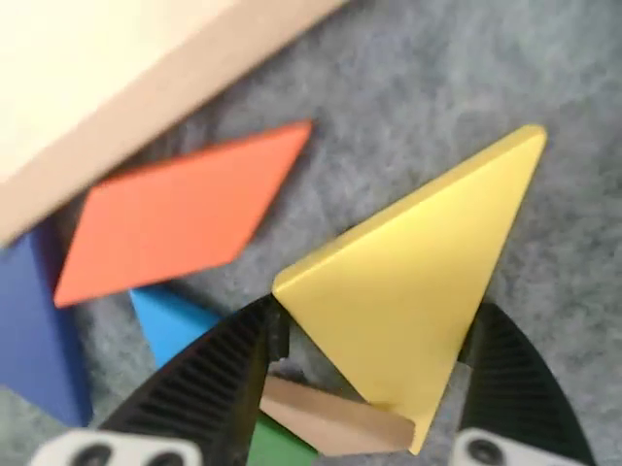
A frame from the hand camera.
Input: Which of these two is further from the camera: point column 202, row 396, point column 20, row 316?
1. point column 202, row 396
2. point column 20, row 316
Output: 2
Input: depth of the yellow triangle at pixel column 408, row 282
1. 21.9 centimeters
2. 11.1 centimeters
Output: 2
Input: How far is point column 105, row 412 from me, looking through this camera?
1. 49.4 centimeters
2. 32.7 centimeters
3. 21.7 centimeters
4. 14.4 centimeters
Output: 4
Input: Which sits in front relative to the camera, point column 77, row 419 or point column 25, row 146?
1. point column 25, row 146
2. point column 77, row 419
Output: 1
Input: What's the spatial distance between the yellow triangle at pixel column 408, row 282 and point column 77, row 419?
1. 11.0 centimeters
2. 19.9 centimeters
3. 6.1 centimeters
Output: 1
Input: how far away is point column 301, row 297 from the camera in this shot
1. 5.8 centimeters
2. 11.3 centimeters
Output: 2
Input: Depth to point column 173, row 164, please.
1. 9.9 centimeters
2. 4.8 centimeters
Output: 1
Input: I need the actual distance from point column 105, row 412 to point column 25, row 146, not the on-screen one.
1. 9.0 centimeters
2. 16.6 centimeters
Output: 1
